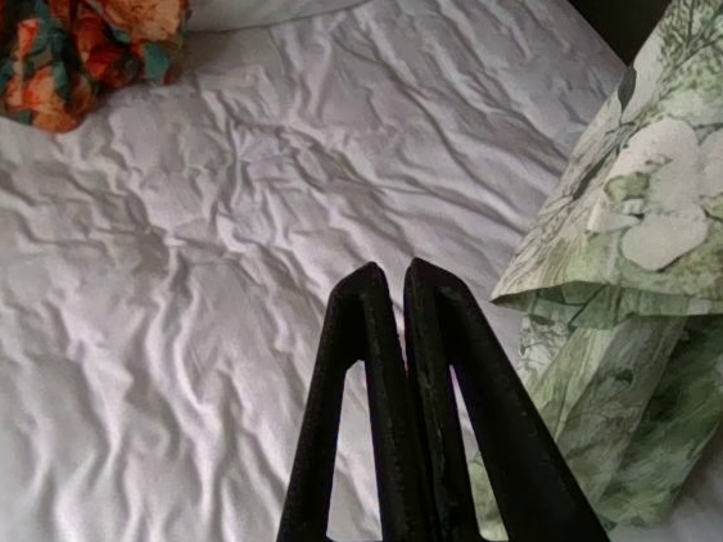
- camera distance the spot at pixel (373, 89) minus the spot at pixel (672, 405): 0.478 m
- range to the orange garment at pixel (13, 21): 0.909 m
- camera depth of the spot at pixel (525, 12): 1.208 m
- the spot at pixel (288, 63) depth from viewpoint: 1.076 m
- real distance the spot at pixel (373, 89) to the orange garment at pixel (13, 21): 0.429 m
